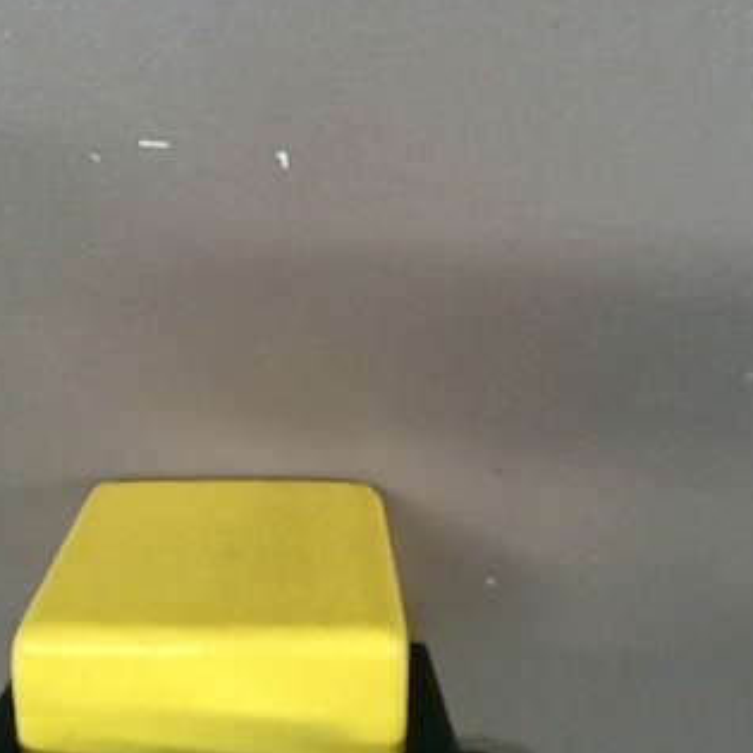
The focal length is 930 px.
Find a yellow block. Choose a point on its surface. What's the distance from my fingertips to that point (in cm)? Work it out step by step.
Where the fingertips would meet: at (236, 694), depth ≈ 16.4 cm
Yellow block: at (209, 658), depth ≈ 11.5 cm
Ahead = object depth - fingertip depth = 11.5 - 16.4 = -4.9 cm
Right of the fingertips ≈ 0.0 cm
Down from the fingertips ≈ -2.2 cm
Straight-line distance = sqrt(ahead^2 + right^2 + down^2) = sqrt((-4.9)^2 + 0.0^2 + (-2.2)^2) = 5.4 cm
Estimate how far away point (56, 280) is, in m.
0.152
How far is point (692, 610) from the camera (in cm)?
16.0
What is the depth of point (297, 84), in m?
0.141
